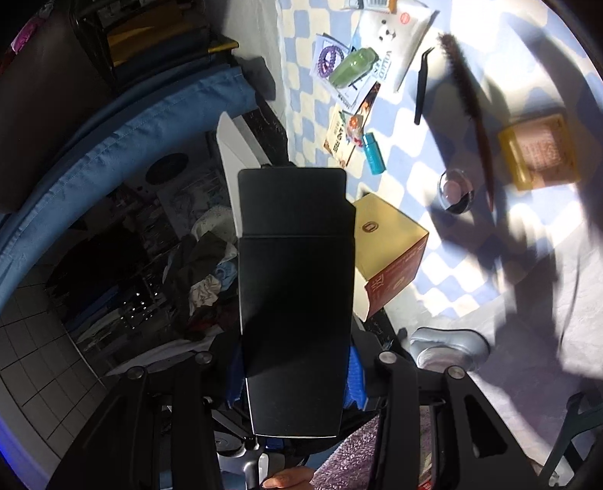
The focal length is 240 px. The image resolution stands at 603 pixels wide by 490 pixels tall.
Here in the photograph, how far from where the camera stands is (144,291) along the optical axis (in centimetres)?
165.8

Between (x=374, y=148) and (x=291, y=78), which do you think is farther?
(x=291, y=78)

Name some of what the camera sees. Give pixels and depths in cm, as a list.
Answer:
- checked cloth (446, 265): 35.2 cm

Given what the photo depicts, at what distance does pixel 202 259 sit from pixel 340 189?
48.10 inches

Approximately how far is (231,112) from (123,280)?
5.753 ft

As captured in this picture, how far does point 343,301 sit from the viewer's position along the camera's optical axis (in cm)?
9.4

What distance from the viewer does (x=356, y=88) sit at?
0.988ft

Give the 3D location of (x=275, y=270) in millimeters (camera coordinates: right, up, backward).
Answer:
(-10, -10, -93)

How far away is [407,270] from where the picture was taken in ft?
1.282

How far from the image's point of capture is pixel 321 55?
30.3cm

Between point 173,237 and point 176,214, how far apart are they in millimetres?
229

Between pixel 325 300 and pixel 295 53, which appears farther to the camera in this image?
pixel 295 53

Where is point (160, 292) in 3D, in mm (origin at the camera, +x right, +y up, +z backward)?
(-1238, -404, -1790)

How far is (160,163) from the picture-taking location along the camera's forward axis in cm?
156.7

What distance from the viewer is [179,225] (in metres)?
1.822

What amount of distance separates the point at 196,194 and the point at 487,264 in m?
1.997

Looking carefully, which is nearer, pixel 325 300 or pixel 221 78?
pixel 325 300

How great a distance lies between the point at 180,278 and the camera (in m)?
1.146
